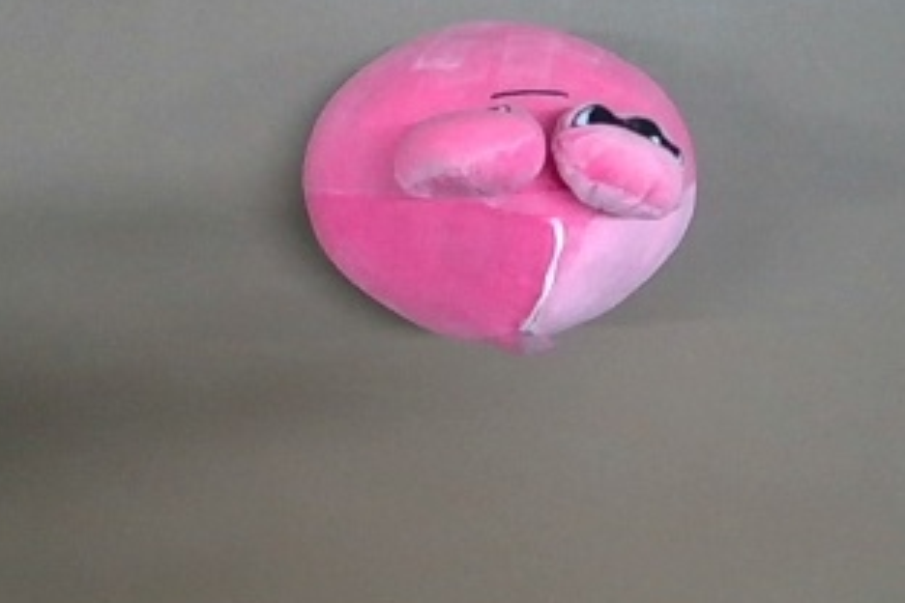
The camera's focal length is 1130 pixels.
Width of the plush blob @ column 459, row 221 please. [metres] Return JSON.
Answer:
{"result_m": 0.161}
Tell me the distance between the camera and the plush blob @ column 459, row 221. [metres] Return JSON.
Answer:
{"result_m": 0.483}
